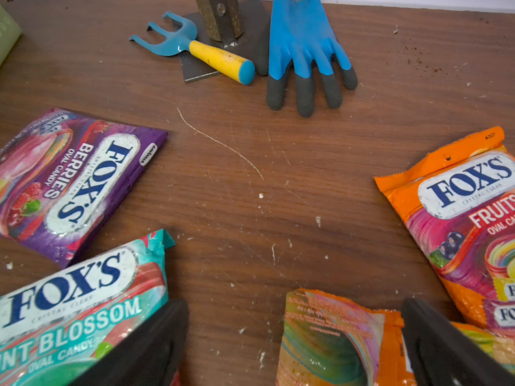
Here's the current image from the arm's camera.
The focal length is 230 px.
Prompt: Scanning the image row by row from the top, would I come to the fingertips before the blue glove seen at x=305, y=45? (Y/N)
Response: N

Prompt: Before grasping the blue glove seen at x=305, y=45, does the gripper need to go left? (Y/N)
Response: N

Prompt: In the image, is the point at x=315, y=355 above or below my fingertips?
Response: below

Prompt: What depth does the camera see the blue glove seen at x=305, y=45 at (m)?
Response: 0.290

